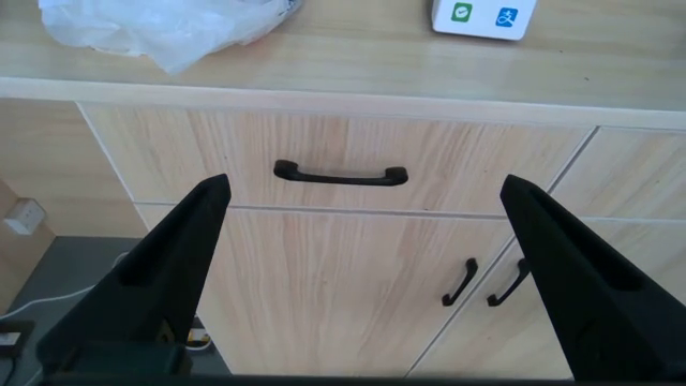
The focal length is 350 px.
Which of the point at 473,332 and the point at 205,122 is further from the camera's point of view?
the point at 473,332

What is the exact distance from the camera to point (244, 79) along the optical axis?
27.3 centimetres

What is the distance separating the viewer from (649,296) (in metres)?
0.08

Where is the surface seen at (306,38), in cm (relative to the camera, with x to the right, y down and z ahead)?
(-3.7, -15.0, 32.9)

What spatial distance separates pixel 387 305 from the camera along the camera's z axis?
55.2 centimetres

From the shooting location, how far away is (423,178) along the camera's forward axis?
33.0 centimetres

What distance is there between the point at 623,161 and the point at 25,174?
4.553 ft

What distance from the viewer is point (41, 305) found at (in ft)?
3.81

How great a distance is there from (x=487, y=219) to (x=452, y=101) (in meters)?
0.16

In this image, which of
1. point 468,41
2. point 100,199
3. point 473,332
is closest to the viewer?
point 468,41

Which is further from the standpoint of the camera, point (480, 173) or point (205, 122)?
point (480, 173)

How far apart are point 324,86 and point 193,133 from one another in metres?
0.12

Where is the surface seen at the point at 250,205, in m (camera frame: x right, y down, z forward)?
(-0.098, 0.007, 0.366)

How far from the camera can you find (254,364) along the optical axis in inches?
31.85

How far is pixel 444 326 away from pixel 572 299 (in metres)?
0.58

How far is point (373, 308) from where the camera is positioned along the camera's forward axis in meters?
0.56

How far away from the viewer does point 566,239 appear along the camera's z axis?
3.85 inches

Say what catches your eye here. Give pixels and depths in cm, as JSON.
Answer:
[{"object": "drawer handle", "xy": [341, 180], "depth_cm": 31.5}]
